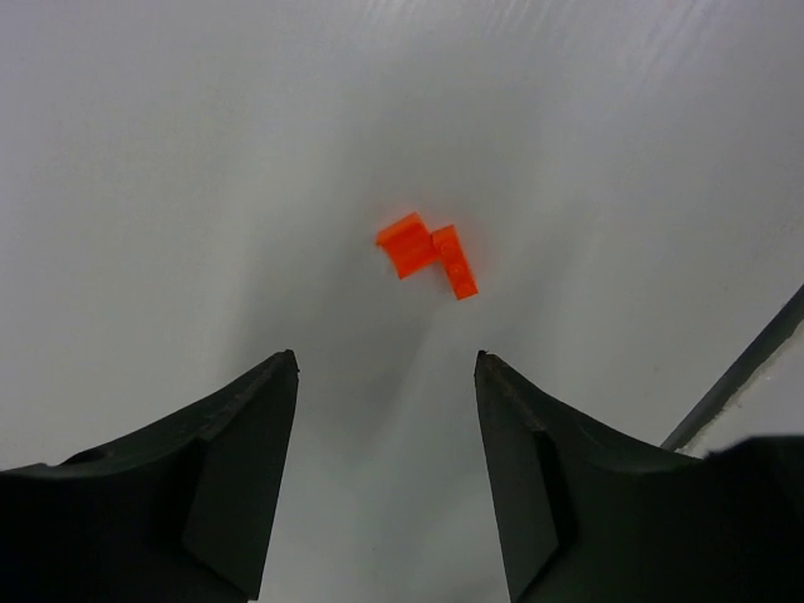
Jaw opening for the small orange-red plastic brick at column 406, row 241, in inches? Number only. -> 0.6
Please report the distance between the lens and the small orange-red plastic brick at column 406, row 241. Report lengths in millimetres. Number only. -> 168
